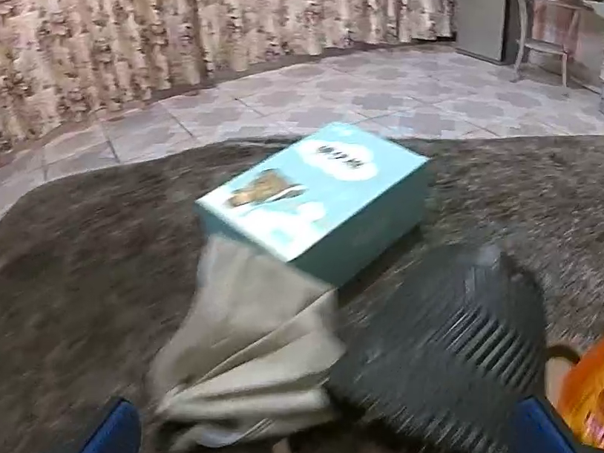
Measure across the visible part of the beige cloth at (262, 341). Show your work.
Real size ≈ 8.2 cm
Edge pixels: (216, 448), (295, 269)
Size in pixels = √((295 - 216)² + (448 - 269)²) = 196 px
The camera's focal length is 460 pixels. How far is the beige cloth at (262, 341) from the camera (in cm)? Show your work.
Distance = focal length · real size / size in pixels = 460 · 8.2 / 196 = 19.2 cm
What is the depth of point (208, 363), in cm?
17.7
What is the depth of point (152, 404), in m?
0.193
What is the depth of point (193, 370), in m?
0.176
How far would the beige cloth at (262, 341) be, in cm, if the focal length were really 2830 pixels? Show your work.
Distance = focal length · real size / size in pixels = 2830 · 8.2 / 196 = 118.4 cm
